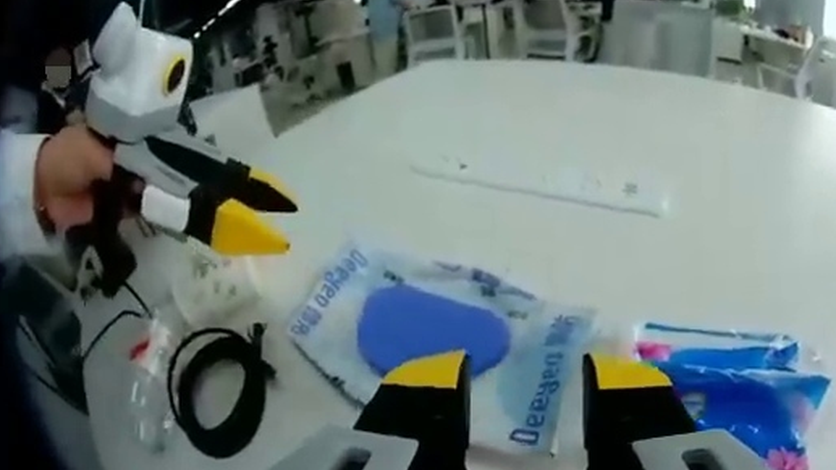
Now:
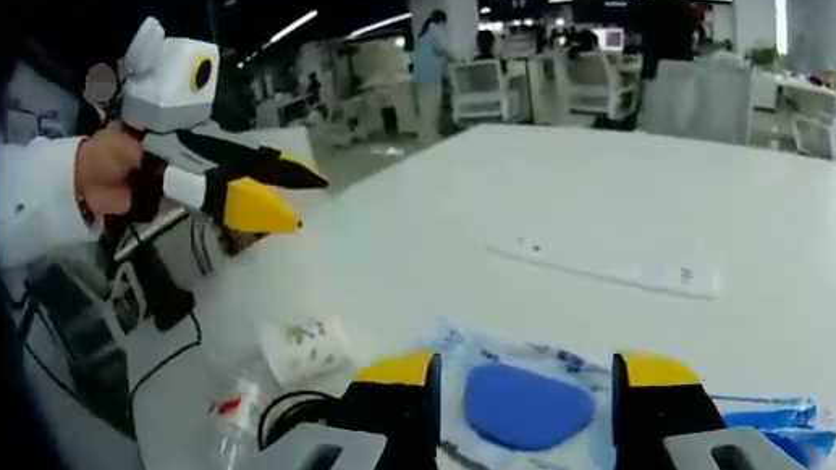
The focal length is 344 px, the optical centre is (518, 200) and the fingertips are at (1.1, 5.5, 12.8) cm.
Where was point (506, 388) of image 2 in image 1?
[407, 314]
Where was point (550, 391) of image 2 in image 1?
[458, 318]
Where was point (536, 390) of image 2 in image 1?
[441, 316]
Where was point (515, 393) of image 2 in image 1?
[416, 319]
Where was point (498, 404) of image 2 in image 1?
[395, 333]
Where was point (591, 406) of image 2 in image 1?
[506, 337]
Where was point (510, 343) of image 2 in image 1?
[419, 263]
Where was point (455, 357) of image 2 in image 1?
[354, 282]
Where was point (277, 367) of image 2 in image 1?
[183, 303]
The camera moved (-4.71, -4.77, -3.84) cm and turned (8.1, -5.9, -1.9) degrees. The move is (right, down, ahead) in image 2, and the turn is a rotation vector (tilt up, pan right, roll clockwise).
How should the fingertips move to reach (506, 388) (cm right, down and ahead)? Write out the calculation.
In image 1: (407, 314)
Lens distortion: too large to triangulate
Depth: about 25.1 cm
Right of the camera: about -0.9 cm
Down from the camera: about 15.5 cm
From the fingertips = (right, down, depth) - fingertips = (-0.9, 15.5, 25.1) - (1.1, 5.5, 12.8) = (-2.0, 10.0, 12.3) cm
Would the fingertips close on that exact spot? no
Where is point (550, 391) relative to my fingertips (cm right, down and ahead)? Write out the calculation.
In image 1: (458, 318)
Lens distortion: too large to triangulate
Depth: about 24.4 cm
Right of the camera: about 2.6 cm
Down from the camera: about 15.4 cm
From the fingertips = (right, down, depth) - fingertips = (2.6, 15.4, 24.4) - (1.1, 5.5, 12.8) = (1.5, 9.9, 11.6) cm
Would the fingertips close on that exact spot? no
